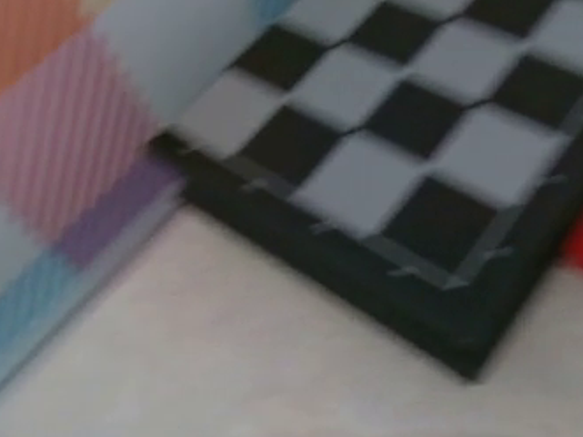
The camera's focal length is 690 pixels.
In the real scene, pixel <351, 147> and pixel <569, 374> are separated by 0.131 meters, point to point.
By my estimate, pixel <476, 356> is 0.270 meters from the camera.
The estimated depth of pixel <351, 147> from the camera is 0.301 meters.
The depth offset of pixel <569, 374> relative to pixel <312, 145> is -0.042 meters.
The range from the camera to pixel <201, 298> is 0.327 meters.
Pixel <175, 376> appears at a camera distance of 0.309 meters.
